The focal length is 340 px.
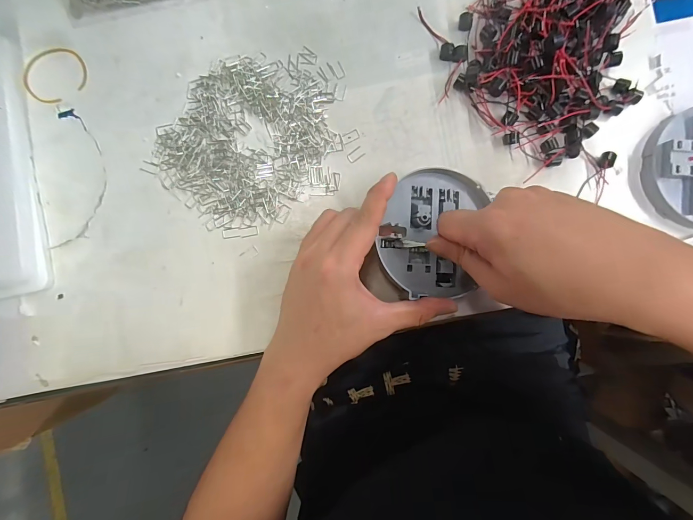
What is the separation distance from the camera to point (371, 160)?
0.990 ft

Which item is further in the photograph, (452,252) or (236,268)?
(236,268)

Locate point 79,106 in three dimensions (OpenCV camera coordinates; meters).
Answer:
(-0.244, -0.140, 0.307)

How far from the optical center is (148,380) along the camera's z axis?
3.991 ft

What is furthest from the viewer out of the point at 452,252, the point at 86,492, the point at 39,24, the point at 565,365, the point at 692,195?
the point at 86,492

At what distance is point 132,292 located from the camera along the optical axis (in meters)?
0.30

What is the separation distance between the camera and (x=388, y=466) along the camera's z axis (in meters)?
0.35

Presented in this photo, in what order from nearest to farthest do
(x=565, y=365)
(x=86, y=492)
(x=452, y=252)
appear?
(x=452, y=252) → (x=565, y=365) → (x=86, y=492)

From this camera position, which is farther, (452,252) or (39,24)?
(39,24)

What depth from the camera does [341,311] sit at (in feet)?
0.75

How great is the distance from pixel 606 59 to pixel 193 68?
0.36 m

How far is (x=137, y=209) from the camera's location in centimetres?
30.3

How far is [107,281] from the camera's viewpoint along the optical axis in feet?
0.99

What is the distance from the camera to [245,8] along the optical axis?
0.31m

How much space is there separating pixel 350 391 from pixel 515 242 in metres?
0.29

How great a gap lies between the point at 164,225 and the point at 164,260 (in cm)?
3.2

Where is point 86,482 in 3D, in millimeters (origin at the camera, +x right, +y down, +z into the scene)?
(-858, 732, 1107)

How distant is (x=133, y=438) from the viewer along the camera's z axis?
119.4cm

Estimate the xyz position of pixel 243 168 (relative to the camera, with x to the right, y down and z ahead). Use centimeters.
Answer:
(-9.2, -8.2, 30.1)

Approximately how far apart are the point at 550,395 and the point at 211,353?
1.205 ft

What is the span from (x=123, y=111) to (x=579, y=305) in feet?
1.26

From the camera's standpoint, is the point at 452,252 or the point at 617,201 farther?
the point at 617,201

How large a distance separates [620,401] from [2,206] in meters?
1.41
